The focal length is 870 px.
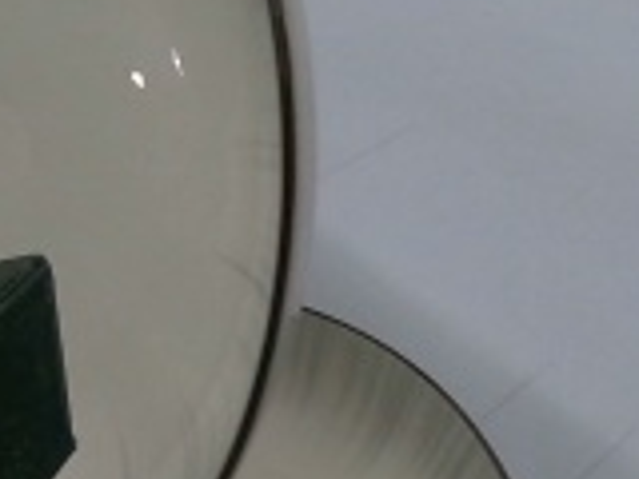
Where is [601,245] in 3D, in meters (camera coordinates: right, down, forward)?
(0.094, 0.002, 0.281)

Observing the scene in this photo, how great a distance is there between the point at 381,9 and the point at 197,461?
329mm

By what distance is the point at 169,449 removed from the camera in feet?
0.485

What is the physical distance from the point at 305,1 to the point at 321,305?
0.730 ft

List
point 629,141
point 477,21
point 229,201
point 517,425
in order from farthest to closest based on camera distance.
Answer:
point 477,21
point 629,141
point 517,425
point 229,201

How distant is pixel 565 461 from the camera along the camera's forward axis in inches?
8.61

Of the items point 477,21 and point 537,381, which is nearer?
point 537,381

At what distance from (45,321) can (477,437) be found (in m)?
0.111

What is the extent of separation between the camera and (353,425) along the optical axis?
0.203m

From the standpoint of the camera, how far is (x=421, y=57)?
1.279 feet

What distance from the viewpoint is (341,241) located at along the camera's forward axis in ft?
0.977

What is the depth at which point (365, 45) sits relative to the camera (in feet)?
1.324

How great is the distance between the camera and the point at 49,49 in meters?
0.169

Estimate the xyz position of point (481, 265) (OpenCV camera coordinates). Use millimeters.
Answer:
(53, 9, 280)

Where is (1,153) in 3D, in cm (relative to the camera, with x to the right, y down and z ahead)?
(-6.3, -1.7, 17.9)

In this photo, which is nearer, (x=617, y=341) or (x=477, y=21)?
(x=617, y=341)

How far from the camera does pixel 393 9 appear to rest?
42.9 centimetres

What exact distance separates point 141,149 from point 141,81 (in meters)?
0.012

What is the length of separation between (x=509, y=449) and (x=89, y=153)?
0.130 metres

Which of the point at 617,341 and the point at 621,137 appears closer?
the point at 617,341

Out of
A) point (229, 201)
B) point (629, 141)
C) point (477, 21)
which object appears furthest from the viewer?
point (477, 21)

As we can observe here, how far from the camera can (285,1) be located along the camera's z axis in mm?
114

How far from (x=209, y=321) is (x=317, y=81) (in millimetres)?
254
